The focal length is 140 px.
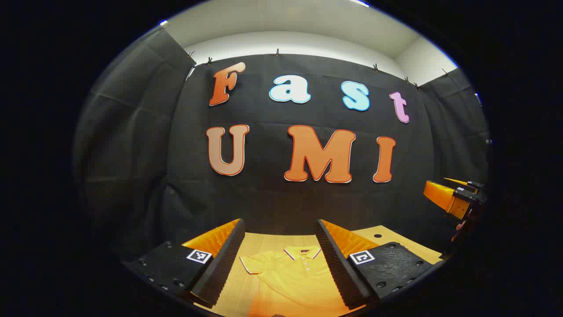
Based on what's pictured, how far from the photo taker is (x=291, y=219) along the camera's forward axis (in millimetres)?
539

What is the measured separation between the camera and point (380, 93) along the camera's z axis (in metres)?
0.545

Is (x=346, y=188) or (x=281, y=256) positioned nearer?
(x=281, y=256)

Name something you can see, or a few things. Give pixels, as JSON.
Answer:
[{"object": "yellow shirt", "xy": [290, 272]}]

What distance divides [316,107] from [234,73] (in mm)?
440

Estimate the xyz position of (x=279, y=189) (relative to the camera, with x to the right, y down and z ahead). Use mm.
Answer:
(-6, 123, 536)

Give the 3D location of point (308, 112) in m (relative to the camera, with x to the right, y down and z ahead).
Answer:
(0.109, -0.230, 0.540)

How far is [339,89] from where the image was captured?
1.778ft

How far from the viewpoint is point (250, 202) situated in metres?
0.531

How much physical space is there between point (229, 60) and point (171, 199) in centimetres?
86.3

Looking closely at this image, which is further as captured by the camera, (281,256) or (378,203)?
(378,203)

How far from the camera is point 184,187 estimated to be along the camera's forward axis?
20.32 inches

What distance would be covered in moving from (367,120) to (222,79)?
2.375 feet

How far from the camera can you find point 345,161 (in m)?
0.538

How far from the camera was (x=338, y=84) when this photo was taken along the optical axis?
541 mm

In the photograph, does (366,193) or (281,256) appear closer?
(281,256)

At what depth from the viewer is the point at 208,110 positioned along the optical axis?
20.79 inches

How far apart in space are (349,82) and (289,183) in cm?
62.1
